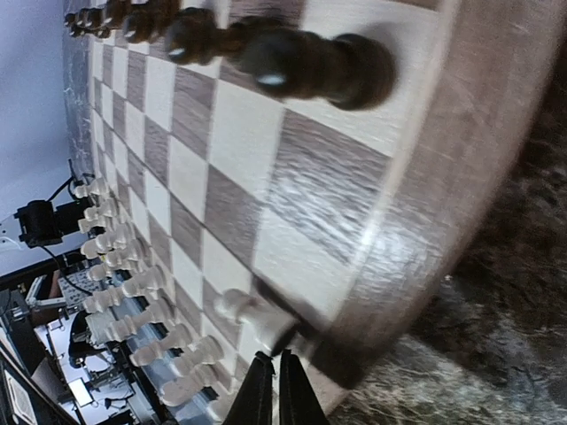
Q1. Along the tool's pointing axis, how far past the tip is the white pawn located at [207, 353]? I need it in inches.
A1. 1.6

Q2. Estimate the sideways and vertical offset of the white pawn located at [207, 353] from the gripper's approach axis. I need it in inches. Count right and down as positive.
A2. (-1.4, 1.8)

